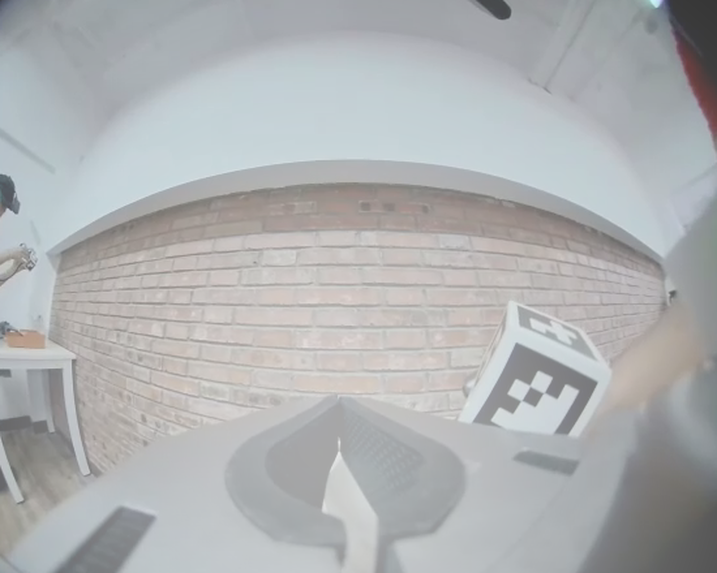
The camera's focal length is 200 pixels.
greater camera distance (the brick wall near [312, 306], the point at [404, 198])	the point at [404, 198]
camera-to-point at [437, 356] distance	513 mm
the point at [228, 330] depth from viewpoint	496 mm
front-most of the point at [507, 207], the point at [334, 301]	the point at [334, 301]
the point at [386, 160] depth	494 mm
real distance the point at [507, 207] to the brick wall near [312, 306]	808 mm
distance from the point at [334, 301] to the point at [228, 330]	327 mm
